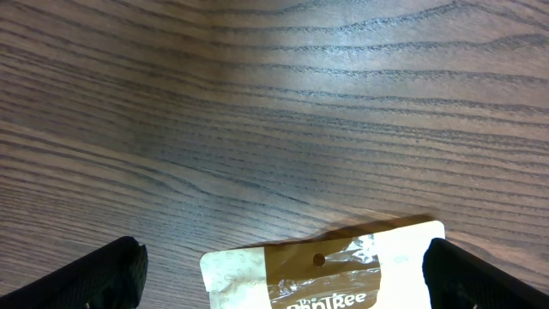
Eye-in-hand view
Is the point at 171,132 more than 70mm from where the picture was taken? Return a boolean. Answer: true
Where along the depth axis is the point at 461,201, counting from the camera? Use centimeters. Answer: 17.3cm
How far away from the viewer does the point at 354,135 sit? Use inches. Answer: 6.1in
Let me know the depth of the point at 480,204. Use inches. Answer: 6.9in
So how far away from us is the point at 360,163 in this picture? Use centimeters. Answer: 16.2cm
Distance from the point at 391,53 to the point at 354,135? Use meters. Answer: 0.045m
